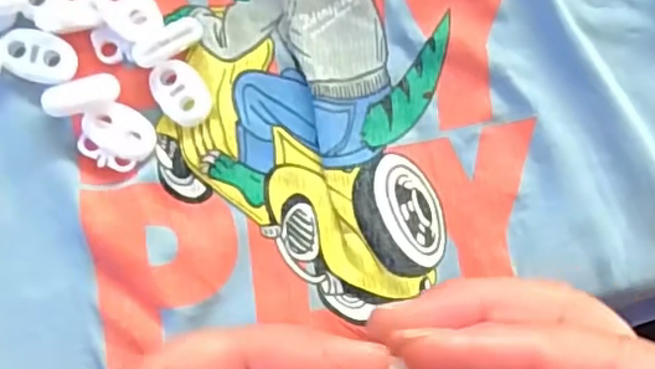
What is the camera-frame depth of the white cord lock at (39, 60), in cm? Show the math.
Edge pixels: (0, 46), (78, 67)
Real size across the view ≈ 2.5 cm
Apparent size = √((78 - 0)² + (67 - 46)²) = 81 px
Focal length ≈ 690 px
Distance from the camera = focal length × real size / apparent size = 690 × 2.5 / 81 = 21.3 cm
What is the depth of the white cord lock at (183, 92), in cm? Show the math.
Edge pixels: (160, 63), (200, 123)
Real size across the view ≈ 2.2 cm
Apparent size = √((200 - 160)² + (123 - 63)²) = 72 px
Distance from the camera = focal length × real size / apparent size = 690 × 2.2 / 72 = 21.1 cm
